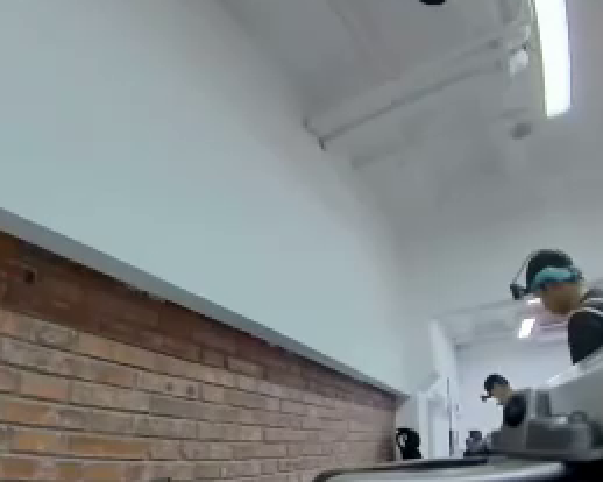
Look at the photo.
- Find the depth of pixel x=380, y=315.
- 2.57 m from the camera.
- Give the range difference of pixel x=380, y=217 relative to pixel x=40, y=385.
- Something like 2.99 m.
- Looking at this photo, what's the depth of pixel x=24, y=317?
- It's about 0.56 m away.
- Guess how far pixel x=303, y=98 is from the lens.
- It's roughly 2.47 m from the lens.
